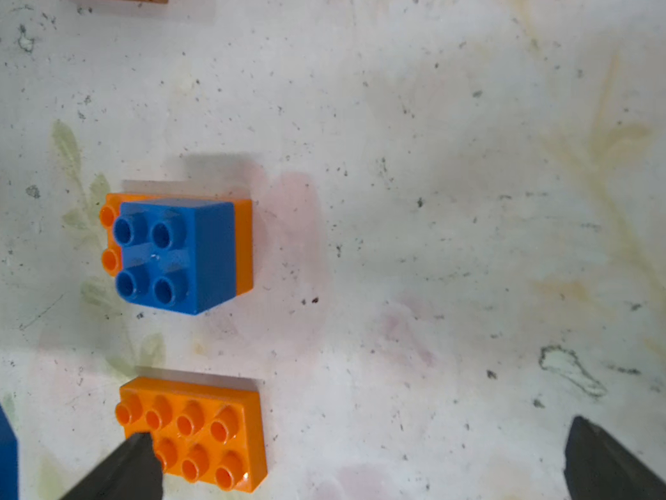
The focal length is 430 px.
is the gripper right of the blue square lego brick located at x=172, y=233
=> Yes.
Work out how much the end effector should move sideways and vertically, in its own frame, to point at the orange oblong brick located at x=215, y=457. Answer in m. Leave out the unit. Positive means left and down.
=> (+0.055, +0.062)
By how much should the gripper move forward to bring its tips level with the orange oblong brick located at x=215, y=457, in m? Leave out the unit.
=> 0.042
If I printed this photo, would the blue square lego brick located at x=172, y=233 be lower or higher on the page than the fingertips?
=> Higher.
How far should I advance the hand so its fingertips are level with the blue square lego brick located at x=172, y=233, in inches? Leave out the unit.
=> 1.9
